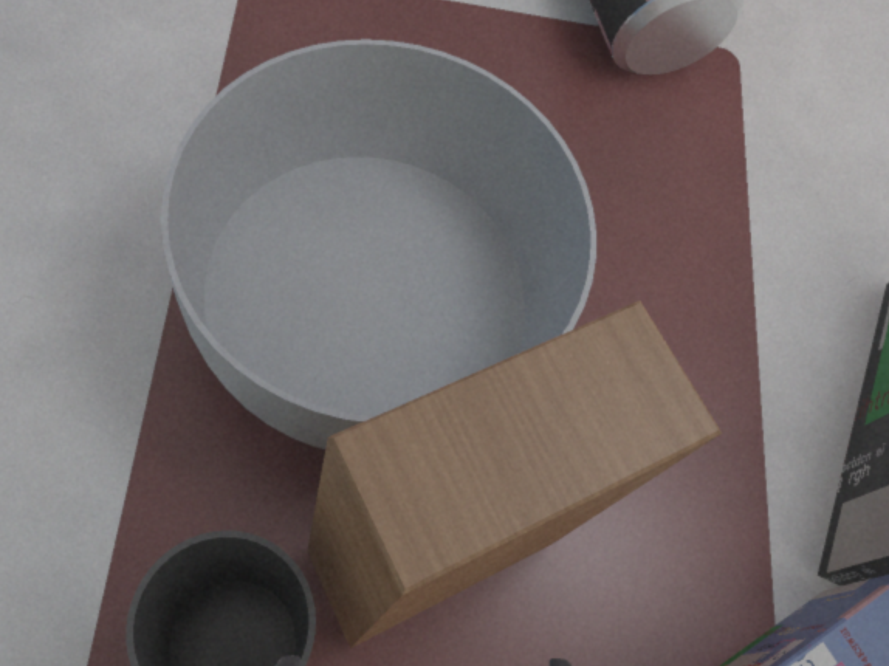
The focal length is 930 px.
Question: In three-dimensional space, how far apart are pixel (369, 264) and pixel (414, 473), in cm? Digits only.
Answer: 16

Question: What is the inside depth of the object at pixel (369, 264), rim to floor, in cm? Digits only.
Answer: 6

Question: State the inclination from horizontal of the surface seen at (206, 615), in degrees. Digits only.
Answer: 0

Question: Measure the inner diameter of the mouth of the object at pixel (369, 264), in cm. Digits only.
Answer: 12

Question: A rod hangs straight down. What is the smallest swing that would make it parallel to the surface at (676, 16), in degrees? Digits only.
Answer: 0

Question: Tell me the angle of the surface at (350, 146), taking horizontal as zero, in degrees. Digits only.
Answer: 75

